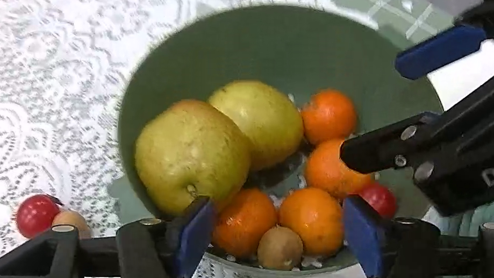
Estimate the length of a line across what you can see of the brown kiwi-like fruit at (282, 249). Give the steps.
Real size ≈ 2.5 cm
Opposite edges: (258, 244), (302, 253)
Apparent size = √((302 − 258)² + (253 − 244)²) = 45 px
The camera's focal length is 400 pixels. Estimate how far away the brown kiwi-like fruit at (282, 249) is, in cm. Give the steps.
Depth = focal length × real size ÷ apparent size = 400 × 2.5 ÷ 45 = 22.2 cm
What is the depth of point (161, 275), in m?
0.08
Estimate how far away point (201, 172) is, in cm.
18.8
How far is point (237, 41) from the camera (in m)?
0.29
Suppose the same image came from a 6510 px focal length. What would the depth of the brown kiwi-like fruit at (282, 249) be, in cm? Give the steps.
Depth = focal length × real size ÷ apparent size = 6510 × 2.5 ÷ 45 = 361.7 cm
